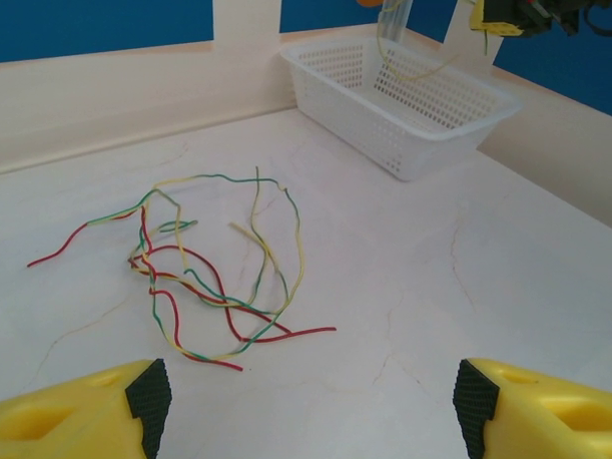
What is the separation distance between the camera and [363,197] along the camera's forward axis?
565 mm

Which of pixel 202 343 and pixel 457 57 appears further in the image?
pixel 457 57

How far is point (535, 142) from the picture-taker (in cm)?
67.6

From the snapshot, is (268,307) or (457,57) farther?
(457,57)

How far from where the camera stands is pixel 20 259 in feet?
1.352

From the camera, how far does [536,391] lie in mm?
72

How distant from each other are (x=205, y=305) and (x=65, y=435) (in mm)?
346

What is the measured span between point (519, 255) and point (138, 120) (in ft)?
1.924

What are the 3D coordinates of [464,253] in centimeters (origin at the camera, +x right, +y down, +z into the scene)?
(20.2, 3.0, 50.4)

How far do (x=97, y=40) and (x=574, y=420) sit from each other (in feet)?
2.020

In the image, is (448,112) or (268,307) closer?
(268,307)

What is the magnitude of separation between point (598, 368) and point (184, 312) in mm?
423

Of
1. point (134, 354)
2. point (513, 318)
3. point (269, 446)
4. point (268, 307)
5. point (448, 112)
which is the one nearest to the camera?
point (269, 446)

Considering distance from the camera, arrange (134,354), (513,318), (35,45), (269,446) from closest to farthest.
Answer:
(269,446), (134,354), (513,318), (35,45)

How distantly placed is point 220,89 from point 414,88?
37.1cm

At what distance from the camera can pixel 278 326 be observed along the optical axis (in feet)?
1.275

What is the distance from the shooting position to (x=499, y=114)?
0.586m

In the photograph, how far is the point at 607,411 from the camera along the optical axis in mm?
67

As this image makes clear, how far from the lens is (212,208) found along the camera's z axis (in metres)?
0.508

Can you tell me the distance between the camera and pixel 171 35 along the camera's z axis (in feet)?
1.863

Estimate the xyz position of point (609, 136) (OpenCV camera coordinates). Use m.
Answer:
(0.457, -0.140, 0.590)

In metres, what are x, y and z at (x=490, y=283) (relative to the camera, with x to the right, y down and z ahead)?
(0.220, 0.064, 0.470)

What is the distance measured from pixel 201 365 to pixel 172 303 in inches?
3.02
